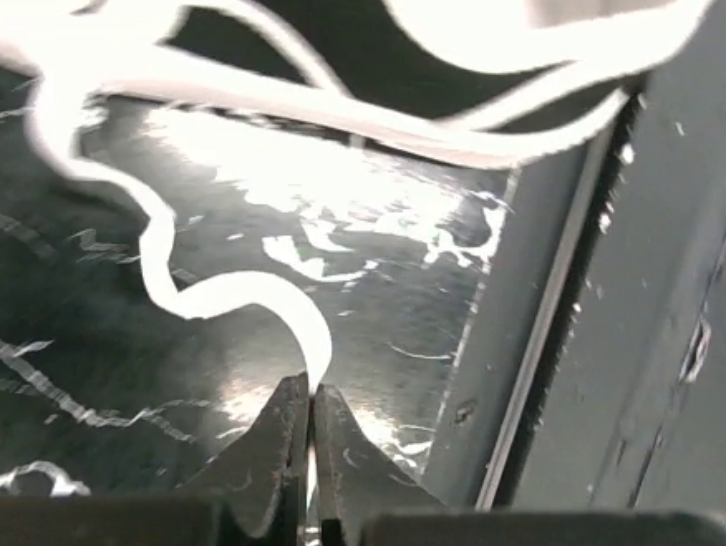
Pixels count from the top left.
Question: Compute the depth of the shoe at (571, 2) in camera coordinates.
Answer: 20.6 centimeters.

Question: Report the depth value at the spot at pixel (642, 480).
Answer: The depth is 28.5 centimeters.

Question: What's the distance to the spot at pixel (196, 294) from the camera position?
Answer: It's roughly 21.2 centimeters from the lens.

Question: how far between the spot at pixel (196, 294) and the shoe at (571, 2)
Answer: About 14.9 centimeters apart.

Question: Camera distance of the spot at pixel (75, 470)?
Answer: Estimated at 20.4 centimeters.

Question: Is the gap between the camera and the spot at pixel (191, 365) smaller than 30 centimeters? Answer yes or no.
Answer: yes

